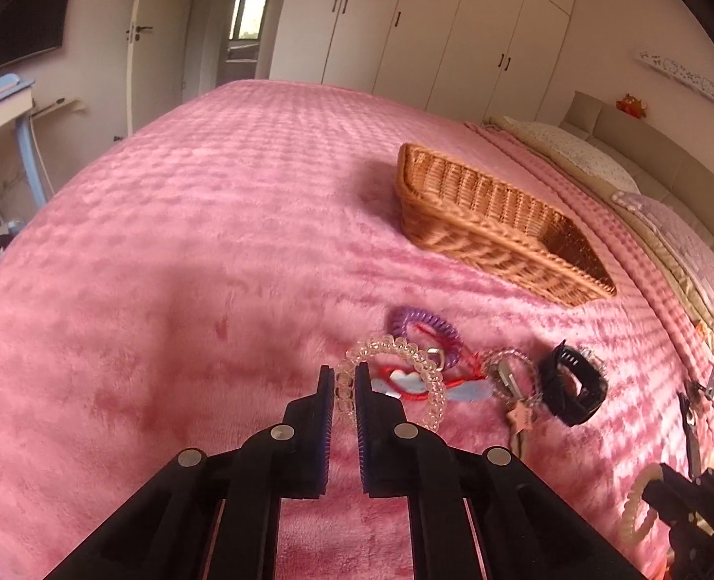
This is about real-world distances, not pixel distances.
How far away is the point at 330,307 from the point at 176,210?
0.179 metres

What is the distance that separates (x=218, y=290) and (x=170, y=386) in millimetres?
76

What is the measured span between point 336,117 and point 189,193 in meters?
0.479

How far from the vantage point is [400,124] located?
73.1 centimetres

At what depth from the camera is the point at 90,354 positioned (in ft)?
0.407

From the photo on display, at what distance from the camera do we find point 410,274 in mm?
254

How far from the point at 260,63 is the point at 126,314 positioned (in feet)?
8.241

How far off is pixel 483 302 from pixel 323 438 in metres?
0.219

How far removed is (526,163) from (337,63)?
1.402 m

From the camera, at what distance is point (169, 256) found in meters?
0.196

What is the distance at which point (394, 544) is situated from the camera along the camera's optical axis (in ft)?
0.338

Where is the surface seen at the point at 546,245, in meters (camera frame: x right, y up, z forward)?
(0.287, 0.070, 0.385)

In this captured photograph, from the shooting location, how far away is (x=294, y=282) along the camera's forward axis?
21.1 cm

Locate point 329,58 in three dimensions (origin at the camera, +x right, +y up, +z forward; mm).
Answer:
(-161, 1516, 1520)

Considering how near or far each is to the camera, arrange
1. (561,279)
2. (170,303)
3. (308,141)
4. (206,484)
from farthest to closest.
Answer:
(308,141), (561,279), (170,303), (206,484)

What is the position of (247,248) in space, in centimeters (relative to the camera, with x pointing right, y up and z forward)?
(-8.6, 3.3, 22.4)

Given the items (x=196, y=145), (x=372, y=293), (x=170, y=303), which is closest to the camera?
(x=170, y=303)

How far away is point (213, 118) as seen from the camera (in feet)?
1.551

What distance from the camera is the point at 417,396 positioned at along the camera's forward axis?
0.155m

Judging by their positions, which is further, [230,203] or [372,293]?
[230,203]

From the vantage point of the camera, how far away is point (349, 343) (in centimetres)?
18.5

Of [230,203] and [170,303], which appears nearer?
[170,303]

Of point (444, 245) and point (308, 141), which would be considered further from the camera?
point (308, 141)
